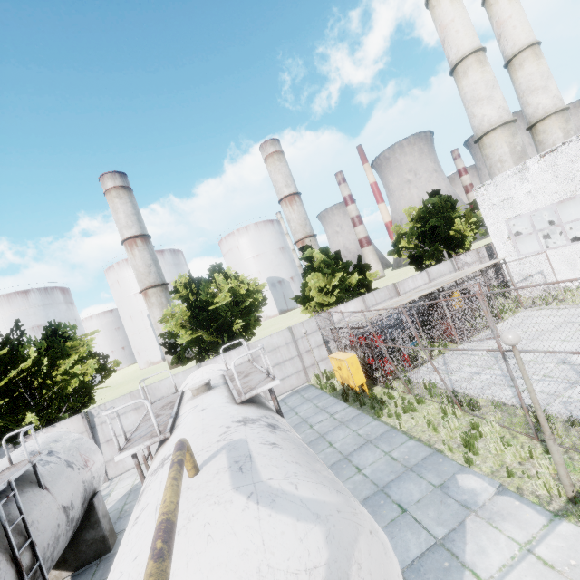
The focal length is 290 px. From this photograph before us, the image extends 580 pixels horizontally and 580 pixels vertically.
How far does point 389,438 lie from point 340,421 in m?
2.66

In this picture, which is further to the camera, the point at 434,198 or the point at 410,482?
the point at 434,198

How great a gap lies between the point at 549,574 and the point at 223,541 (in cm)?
572

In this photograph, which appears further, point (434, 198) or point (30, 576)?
point (434, 198)

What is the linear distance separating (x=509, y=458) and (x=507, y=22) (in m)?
35.9

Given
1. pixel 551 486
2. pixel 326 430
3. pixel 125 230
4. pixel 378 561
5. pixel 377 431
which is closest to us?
pixel 378 561

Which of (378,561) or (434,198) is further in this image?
(434,198)

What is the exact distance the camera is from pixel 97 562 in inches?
353

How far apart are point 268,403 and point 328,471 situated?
3533 mm

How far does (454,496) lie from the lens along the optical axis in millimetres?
6605

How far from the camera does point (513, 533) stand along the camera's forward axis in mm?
5402

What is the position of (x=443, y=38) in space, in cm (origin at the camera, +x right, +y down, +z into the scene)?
(1270, -2079, 2397)

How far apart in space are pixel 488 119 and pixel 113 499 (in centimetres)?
3414

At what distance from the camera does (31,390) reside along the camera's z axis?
14.5 meters

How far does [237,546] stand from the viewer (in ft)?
7.90

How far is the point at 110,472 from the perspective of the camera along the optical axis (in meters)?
14.9

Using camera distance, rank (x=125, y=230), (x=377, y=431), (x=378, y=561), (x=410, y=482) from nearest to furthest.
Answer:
(x=378, y=561)
(x=410, y=482)
(x=377, y=431)
(x=125, y=230)

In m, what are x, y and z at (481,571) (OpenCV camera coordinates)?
(3.30, 4.85, 5.00)

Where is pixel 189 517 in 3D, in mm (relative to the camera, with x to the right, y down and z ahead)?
(-908, 2058, 2629)

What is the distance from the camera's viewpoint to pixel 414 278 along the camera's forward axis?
851 inches

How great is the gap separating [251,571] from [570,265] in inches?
851

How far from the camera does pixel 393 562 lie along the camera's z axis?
2992 millimetres

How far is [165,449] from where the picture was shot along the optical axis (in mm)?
4934
